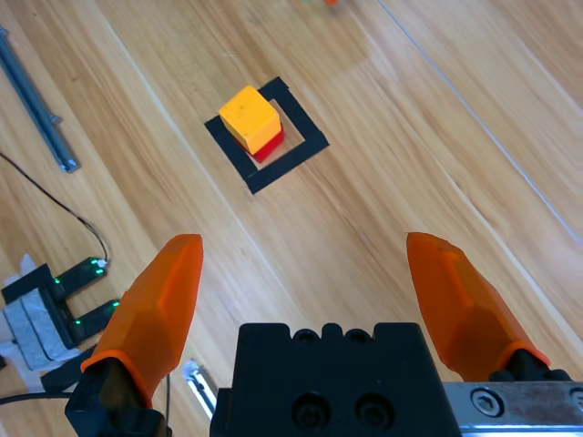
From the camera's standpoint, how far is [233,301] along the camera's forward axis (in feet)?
1.230

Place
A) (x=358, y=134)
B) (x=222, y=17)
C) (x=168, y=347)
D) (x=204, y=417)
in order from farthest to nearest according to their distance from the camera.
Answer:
1. (x=222, y=17)
2. (x=358, y=134)
3. (x=204, y=417)
4. (x=168, y=347)

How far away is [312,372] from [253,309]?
31.0cm

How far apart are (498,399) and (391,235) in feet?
1.029

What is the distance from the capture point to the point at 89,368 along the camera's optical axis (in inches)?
3.28

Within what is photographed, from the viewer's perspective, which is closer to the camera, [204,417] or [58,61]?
[204,417]

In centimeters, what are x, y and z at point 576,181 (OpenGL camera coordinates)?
(31.1, 4.9, -38.5)

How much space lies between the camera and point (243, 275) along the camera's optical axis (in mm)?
379

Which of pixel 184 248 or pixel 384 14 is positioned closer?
pixel 184 248

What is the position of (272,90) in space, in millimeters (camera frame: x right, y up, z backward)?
(-21, 156, -410)

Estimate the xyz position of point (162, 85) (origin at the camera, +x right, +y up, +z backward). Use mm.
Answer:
(-150, 165, -415)

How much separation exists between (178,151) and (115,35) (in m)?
0.171

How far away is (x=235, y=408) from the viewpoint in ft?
0.215

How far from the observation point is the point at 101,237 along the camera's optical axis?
388 mm

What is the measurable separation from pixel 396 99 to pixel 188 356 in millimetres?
361

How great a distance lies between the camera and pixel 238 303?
0.374m

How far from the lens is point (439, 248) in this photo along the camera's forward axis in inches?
4.94

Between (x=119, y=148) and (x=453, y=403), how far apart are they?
42.1cm

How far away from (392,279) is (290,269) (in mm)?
107

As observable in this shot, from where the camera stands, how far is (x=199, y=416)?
0.358 meters

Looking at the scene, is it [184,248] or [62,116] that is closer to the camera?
[184,248]

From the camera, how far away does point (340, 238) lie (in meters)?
0.382

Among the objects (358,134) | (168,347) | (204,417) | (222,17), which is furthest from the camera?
(222,17)
